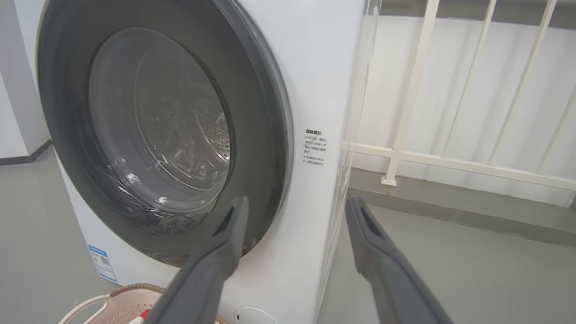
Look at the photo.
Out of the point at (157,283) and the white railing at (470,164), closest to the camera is the point at (157,283).
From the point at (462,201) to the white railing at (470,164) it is 6.4 inches.
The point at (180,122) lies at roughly 16.8 inches from the camera.
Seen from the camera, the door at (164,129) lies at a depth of 17.6 inches.
